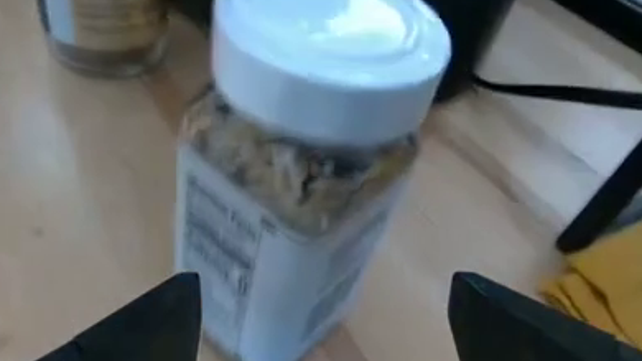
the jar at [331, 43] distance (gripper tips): 2.0 in
